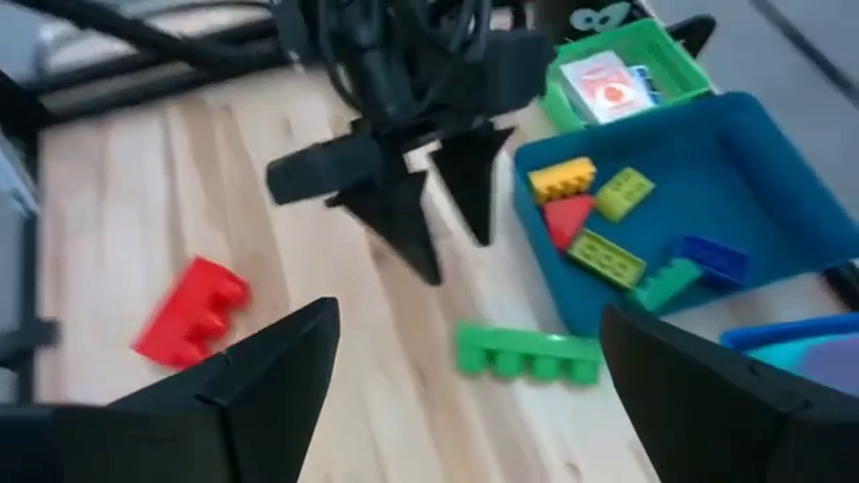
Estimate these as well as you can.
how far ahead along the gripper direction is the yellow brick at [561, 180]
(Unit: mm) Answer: 326 millimetres or so.
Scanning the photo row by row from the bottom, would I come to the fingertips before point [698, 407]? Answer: No.
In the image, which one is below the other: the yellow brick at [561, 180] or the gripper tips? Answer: In the image, the gripper tips are below the yellow brick at [561, 180].
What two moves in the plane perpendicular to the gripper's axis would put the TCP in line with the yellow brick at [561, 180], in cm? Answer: Shift 11.7 centimetres right and 3.7 centimetres down.
